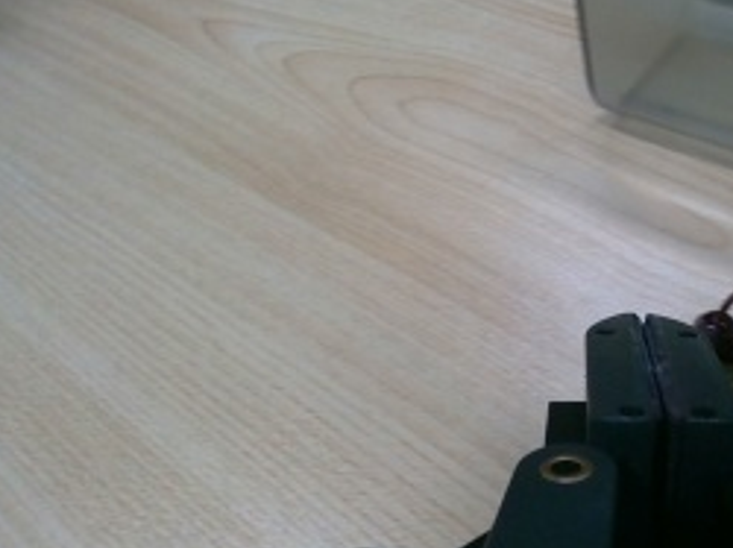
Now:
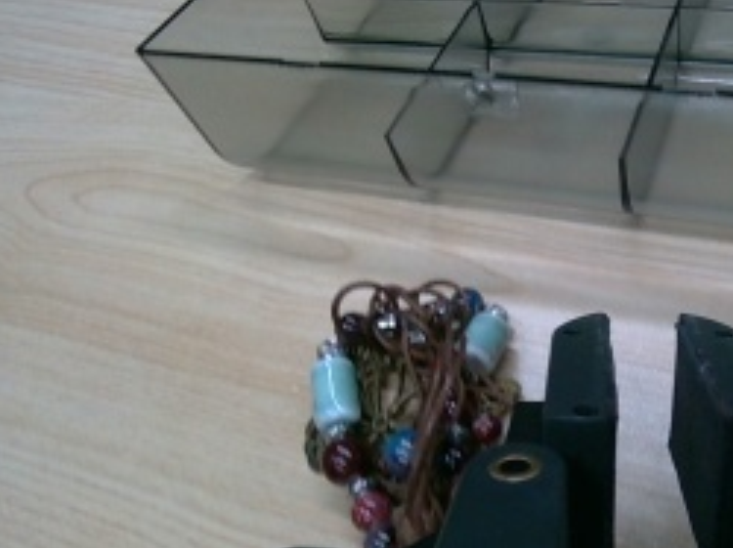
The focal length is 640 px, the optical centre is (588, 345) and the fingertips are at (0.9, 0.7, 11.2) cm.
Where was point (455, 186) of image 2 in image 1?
out of view
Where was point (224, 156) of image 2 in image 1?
[592, 90]
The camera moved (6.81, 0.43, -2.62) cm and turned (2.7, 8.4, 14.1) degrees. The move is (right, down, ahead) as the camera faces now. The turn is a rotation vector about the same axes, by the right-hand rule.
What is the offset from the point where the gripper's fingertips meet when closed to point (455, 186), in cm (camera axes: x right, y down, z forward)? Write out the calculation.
Match in image 1: out of view, so can't triangulate
Depth ≈ 16.8 cm
Right of the camera = (x − centre x) × depth / focal length = (455 − 588) × 16.8 / 640 = -3.5 cm
Down from the camera = (y − centre y) × depth / focal length = (186 − 345) × 16.8 / 640 = -4.2 cm
Offset = (right, down, depth) − fingertips = (-3.5, -4.2, 16.8) − (0.9, 0.7, 11.2) = (-4.4, -4.9, 5.6) cm
Would closing now pinch that exact spot? no
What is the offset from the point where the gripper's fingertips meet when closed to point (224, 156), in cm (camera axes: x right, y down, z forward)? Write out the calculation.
Match in image 1: (592, 90)
Lens distortion: small
With the camera's turn undone = (592, 90) rotated by (-2.7, -8.4, -14.1) degrees = (440, 138)
Parallax in x = 440 − 224 = 216 px
Pixels from centre = 440 − 588 = -148 px
Depth = (focal length × move right − pixels from centre × move ahead) / parallax = (640 × 6.81 − (-148) × (-2.62)) / 216 = (4358.4 − 387.76) / 216 = 3970.64 / 216 = 18.4 cm
Right of the camera ≈ -10.6 cm
Down from the camera ≈ -5.5 cm
Offset = (right, down, depth) − fingertips = (-10.6, -5.5, 18.4) − (0.9, 0.7, 11.2) = (-11.5, -6.2, 7.2) cm
Would closing now pinch that exact spot? no
